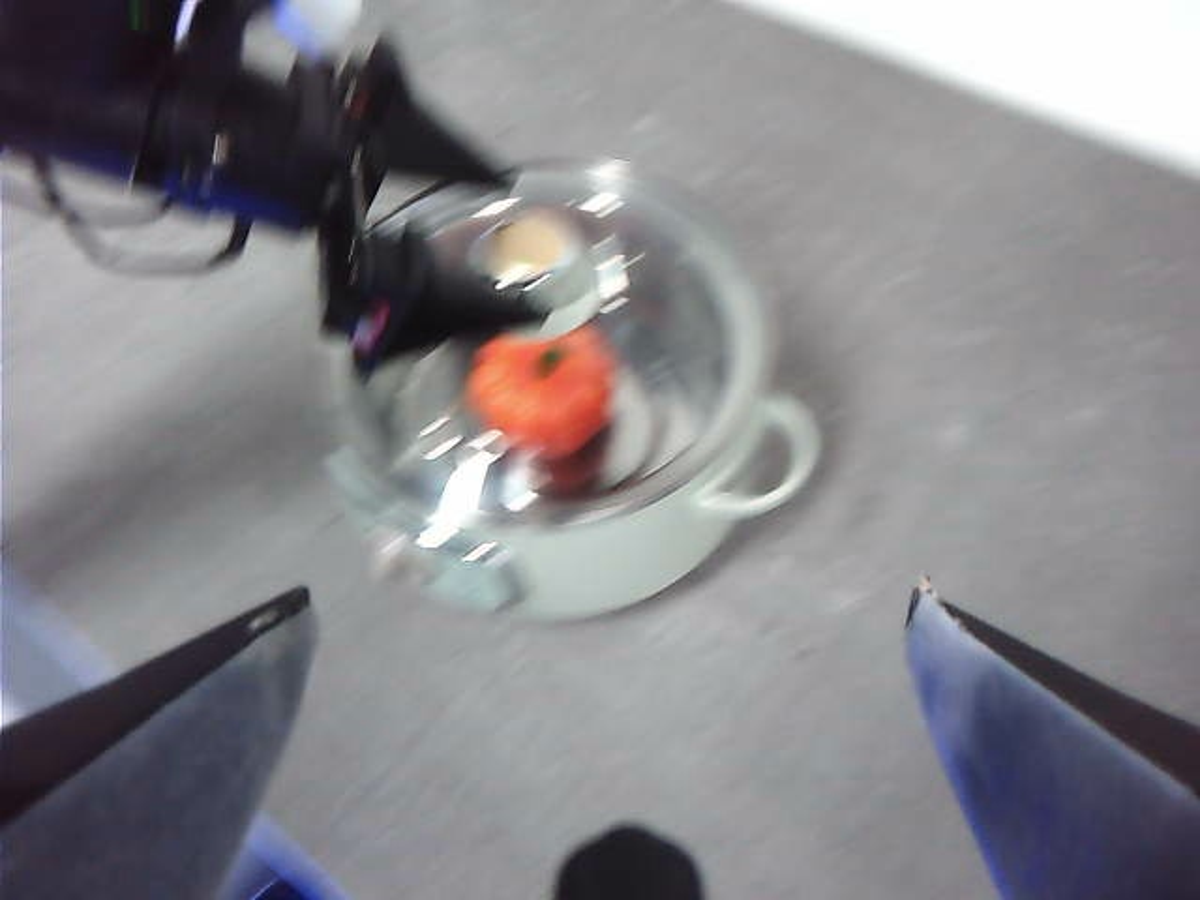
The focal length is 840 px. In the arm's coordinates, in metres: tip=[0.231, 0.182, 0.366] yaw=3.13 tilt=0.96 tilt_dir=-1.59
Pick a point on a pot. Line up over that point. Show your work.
Pot: at (619, 509)
Going straight down, the gripper lands at: (603, 890)
Gap right in the picture ~ 0.004 m
Gap up in the picture ~ 0.137 m
Picture right, in the arm's axes = (cos(yaw), sin(yaw)) = (cos(3.13), sin(3.13)) = (-1.000, 0.012)
Picture up, in the arm's axes = (-sin(yaw), cos(yaw)) = (-0.012, -1.000)
Move = gap right * picture right + gap up * picture up = 0.004 * (-1.000, 0.012) + 0.137 * (-0.012, -1.000) = (-0.006, -0.137) m
Goal = tip + move = (0.231, 0.182) + (-0.006, -0.137) = (0.225, 0.045) m
Distance to move = sqrt((-0.006)**2 + (-0.137)**2) = 0.137 m
Lined up before the move (within 0.02 m)? 0.137 >= 0.02, so no
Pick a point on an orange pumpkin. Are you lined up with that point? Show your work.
Orange pumpkin: at (540, 392)
Going straight down, the gripper lands at: (603, 890)
Gap right in the picture ~ -0.038 m
Gap up in the picture ~ 0.227 m
Picture right, in the arm's axes = (cos(yaw), sin(yaw)) = (cos(3.13), sin(3.13)) = (-1.000, 0.012)
Picture up, in the arm's axes = (-sin(yaw), cos(yaw)) = (-0.012, -1.000)
Move = gap right * picture right + gap up * picture up = -0.038 * (-1.000, 0.012) + 0.227 * (-0.012, -1.000) = (0.035, -0.227) m
Goal = tip + move = (0.231, 0.182) + (0.035, -0.227) = (0.266, -0.045) m
Distance to move = sqrt(0.035**2 + (-0.227)**2) = 0.230 m
Lined up (within 0.02 m)? 0.230 >= 0.02, so no
